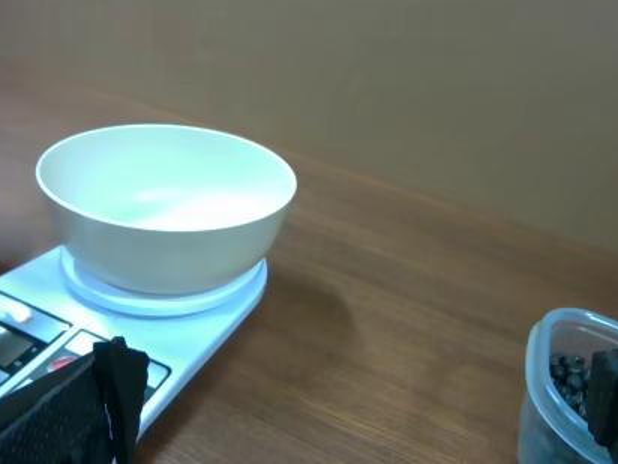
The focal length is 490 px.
the bowl at (x=170, y=194) real width = 13 cm.
